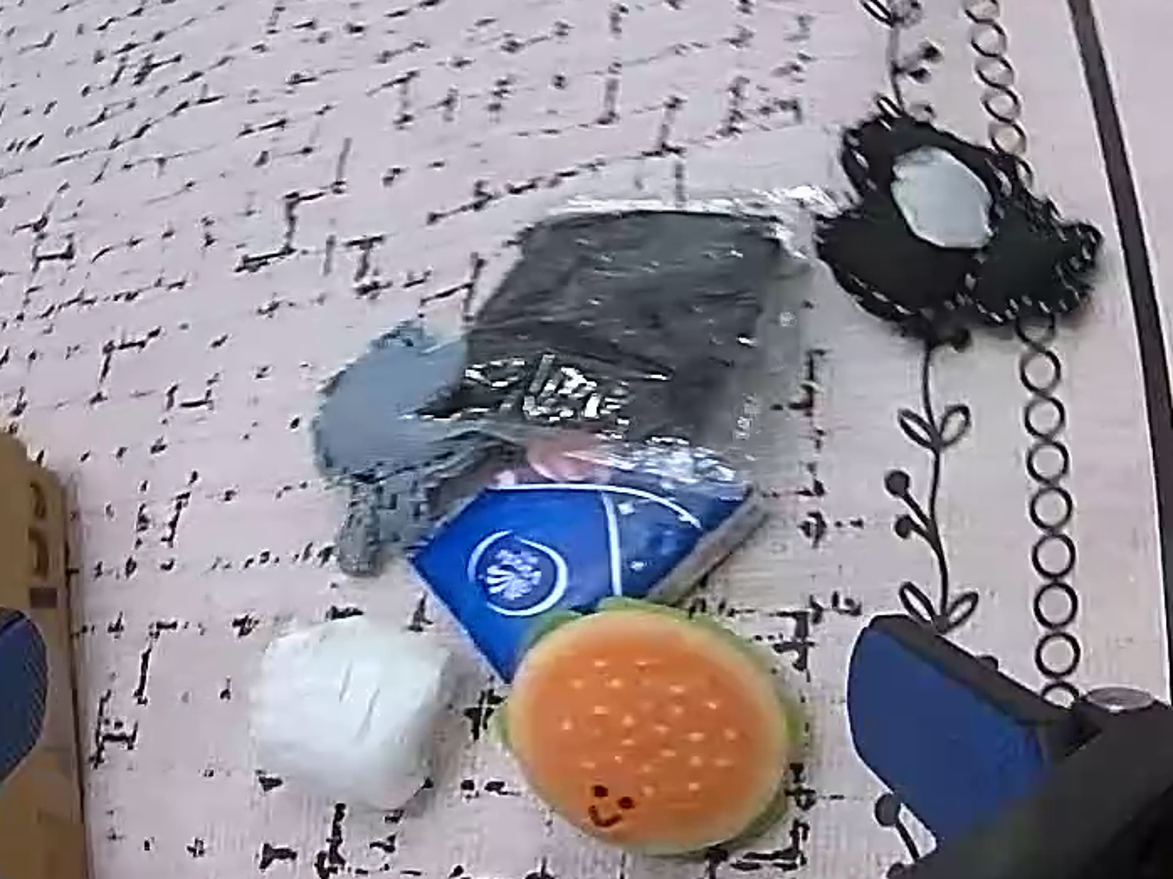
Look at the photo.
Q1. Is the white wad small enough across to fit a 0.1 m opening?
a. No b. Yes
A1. b

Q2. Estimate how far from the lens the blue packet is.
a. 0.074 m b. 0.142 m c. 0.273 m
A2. c

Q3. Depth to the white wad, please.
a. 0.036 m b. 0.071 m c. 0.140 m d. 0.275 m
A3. d

